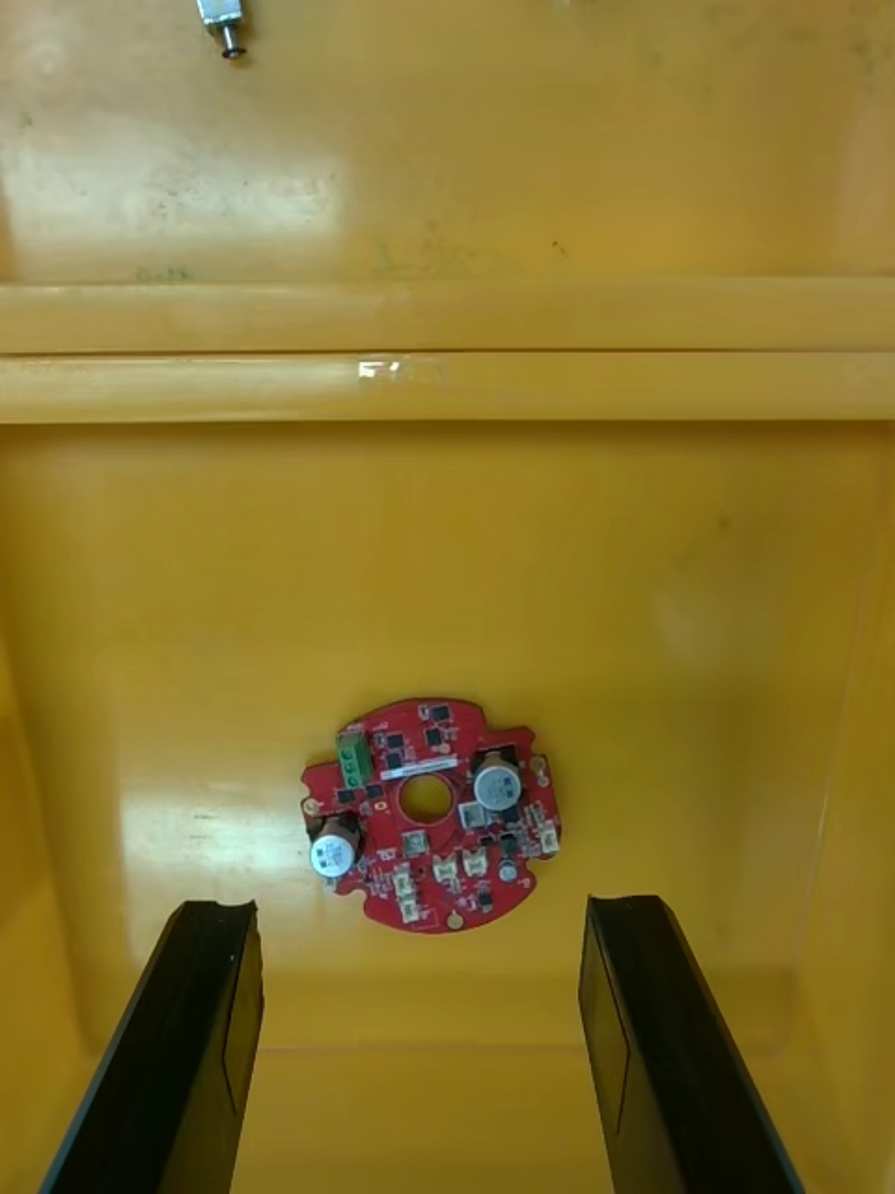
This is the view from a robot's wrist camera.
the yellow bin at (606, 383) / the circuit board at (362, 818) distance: 7.0 inches
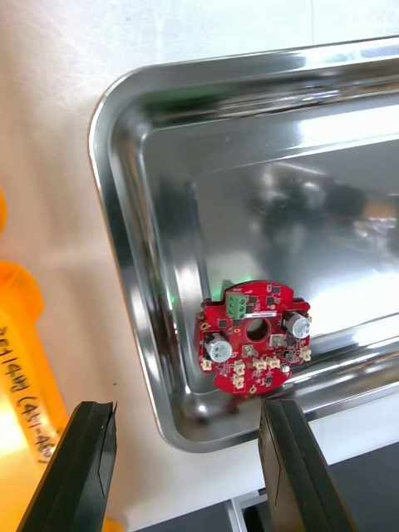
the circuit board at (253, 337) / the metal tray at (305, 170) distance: 5.0 inches
